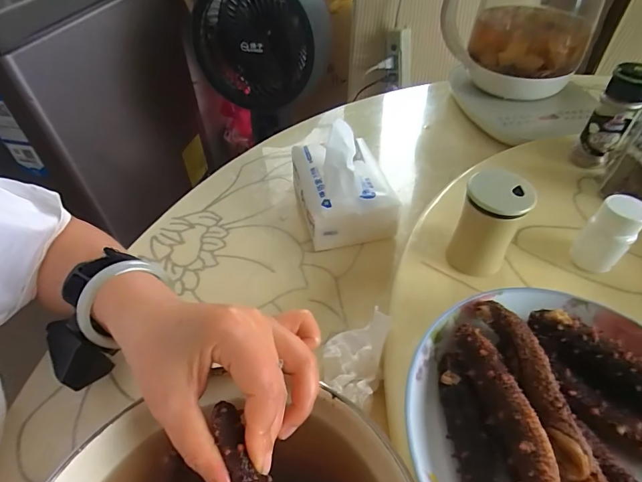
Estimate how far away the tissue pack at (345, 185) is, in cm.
42.6
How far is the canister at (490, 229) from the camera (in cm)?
32.0
